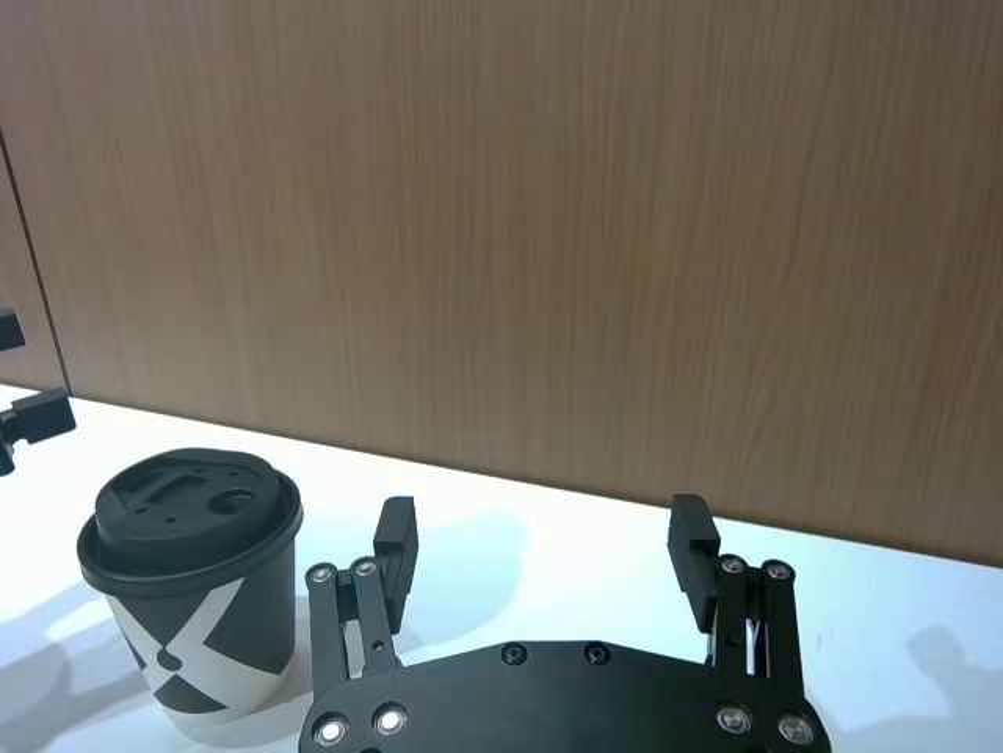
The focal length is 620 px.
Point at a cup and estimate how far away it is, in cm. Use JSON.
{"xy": [190, 532], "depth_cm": 23.9}
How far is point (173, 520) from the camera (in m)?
0.249
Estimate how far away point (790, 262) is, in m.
0.363
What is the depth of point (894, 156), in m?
0.327
